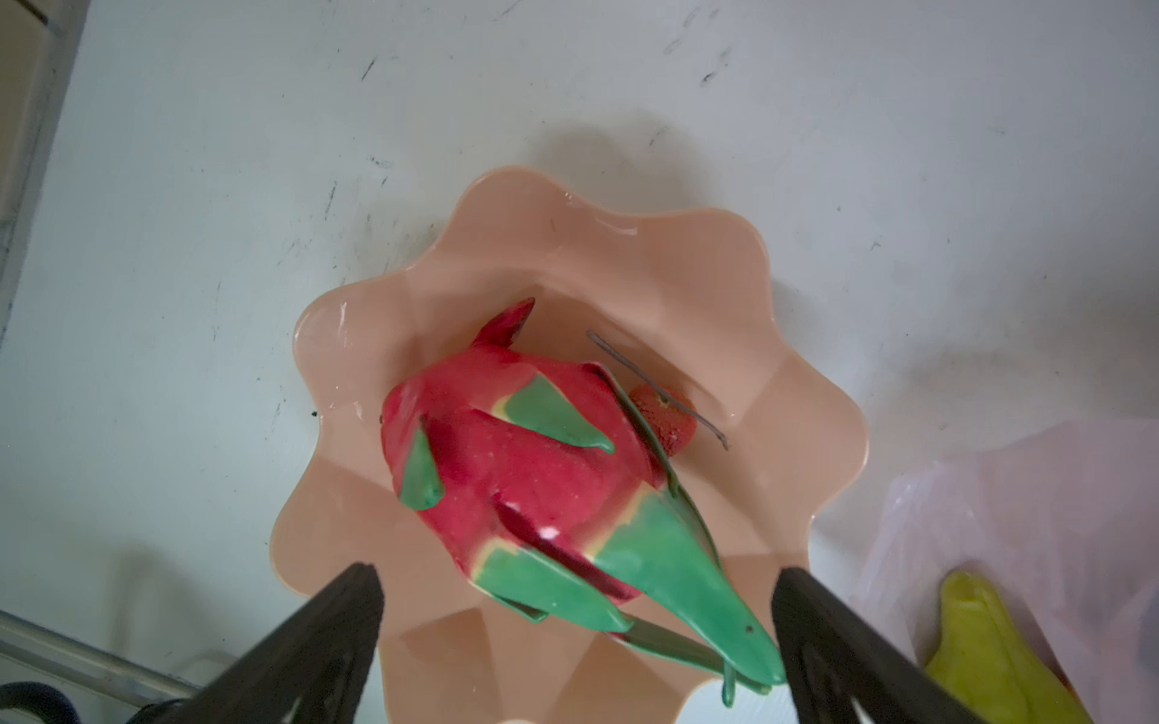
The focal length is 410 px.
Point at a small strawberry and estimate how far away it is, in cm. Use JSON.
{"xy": [664, 417], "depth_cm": 19.3}
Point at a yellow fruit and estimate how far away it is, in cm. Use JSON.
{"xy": [990, 658], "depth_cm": 21.5}
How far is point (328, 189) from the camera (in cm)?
22.2
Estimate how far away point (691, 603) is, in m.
0.139
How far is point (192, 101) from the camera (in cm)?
21.7
